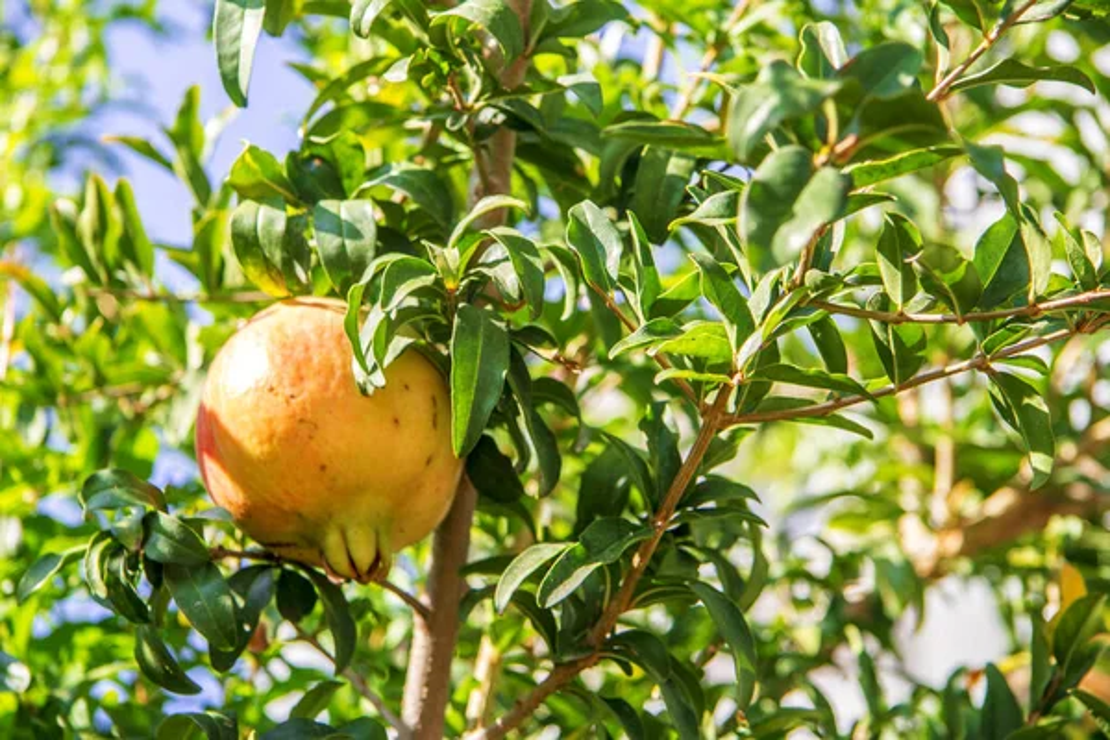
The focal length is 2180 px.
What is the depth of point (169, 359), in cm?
95.8
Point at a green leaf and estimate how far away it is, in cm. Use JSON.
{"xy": [476, 374], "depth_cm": 67.0}
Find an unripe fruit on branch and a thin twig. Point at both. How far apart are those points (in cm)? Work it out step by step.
Unripe fruit on branch: at (322, 443), depth: about 69.3 cm
Thin twig: at (903, 385), depth: about 67.8 cm
Difference across the image: about 18.3 cm
Depth difference = 69.3 - 67.8 = 1.5 cm
Distance = sqrt(difference across the image^2 + depth difference^2) = sqrt(18.3^2 + 1.5^2) = 18.4 cm
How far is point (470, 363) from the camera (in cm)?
67.0
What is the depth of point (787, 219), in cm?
53.6
